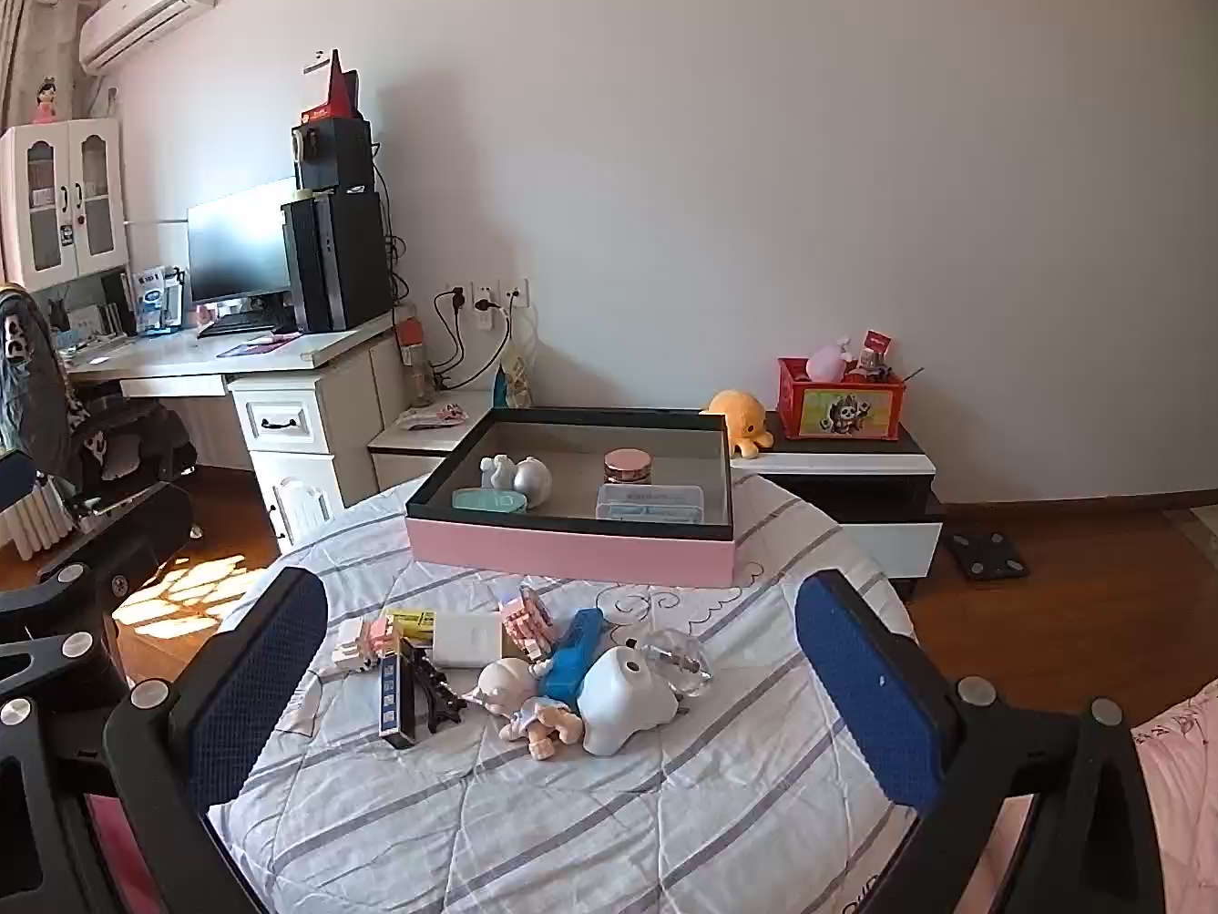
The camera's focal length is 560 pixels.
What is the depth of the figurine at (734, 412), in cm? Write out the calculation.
Physical size: about 17.7 cm
Edges: (721, 391), (759, 450)
Apparent size = sqrt((759 - 721)^2 + (450 - 391)^2) = 70 px
Depth = focal length * physical size / apparent size = 560 * 17.7 / 70 = 141.6 cm
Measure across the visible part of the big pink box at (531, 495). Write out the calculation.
Physical size: about 29.2 cm
Edges: (415, 493), (732, 499)
Apparent size = sqrt((732 - 415)^2 + (499 - 493)^2) = 317 px
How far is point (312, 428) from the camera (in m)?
1.290
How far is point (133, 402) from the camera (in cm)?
146.7
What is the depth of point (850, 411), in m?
1.333
